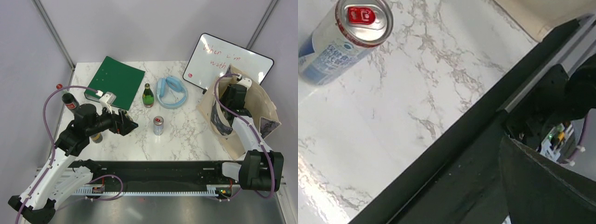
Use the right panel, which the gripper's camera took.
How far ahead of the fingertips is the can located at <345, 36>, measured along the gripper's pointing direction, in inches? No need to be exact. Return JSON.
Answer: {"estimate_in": 6}
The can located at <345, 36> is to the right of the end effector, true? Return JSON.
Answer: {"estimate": false}
